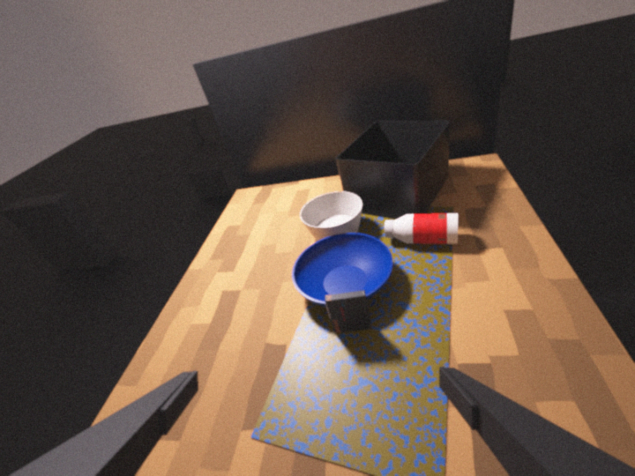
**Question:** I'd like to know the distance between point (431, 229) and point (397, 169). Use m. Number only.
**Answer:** 0.12

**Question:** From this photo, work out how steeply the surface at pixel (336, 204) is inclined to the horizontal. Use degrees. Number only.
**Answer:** 74

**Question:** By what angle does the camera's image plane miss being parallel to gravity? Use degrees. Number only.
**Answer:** 36

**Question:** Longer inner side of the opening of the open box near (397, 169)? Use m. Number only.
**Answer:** 0.18

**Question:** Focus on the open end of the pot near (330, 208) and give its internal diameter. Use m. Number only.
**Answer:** 0.11

